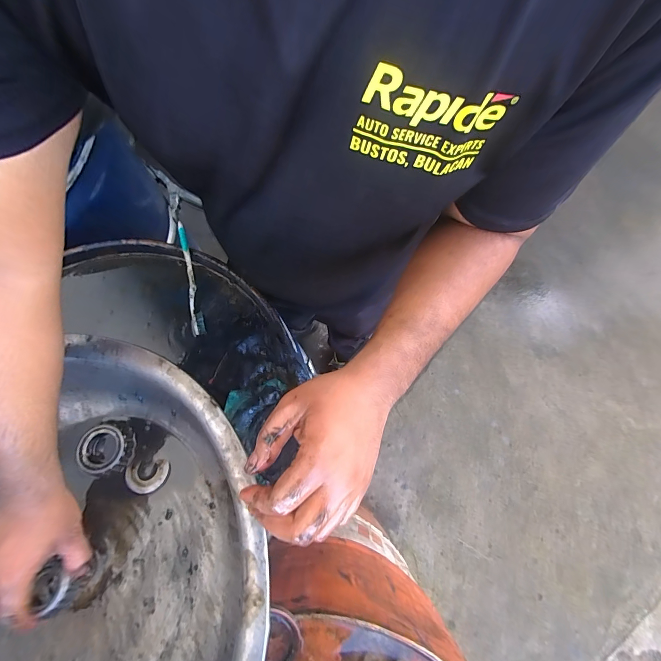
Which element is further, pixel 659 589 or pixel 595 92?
pixel 659 589

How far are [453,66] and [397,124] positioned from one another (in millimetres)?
39

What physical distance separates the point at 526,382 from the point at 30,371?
1.548m

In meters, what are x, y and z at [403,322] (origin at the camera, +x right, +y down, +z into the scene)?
(0.065, -0.007, 0.286)

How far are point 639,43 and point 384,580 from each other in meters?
0.698

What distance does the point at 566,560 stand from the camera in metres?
1.221

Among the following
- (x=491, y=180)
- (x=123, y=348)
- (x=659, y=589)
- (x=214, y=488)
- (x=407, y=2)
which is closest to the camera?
(x=407, y=2)

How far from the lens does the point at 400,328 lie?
0.929 ft

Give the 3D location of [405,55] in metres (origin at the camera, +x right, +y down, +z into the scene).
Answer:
(0.039, -0.143, 0.168)

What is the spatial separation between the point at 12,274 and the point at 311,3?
28.2cm

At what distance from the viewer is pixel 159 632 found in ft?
1.222

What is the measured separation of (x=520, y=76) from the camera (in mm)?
174

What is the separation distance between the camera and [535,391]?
1356 mm

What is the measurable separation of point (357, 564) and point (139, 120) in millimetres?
676

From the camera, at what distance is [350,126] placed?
8.08 inches

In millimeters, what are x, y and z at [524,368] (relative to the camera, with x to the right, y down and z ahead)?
(832, 163, 1380)

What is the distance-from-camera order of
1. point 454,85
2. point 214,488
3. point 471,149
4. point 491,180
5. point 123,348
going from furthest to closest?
point 214,488 → point 123,348 → point 491,180 → point 471,149 → point 454,85

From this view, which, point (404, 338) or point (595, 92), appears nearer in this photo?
point (595, 92)

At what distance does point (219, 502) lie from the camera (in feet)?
1.369

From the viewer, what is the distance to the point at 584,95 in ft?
0.594

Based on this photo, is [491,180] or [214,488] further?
[214,488]

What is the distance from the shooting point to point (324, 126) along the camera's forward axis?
0.674ft

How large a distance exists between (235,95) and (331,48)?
0.062 meters
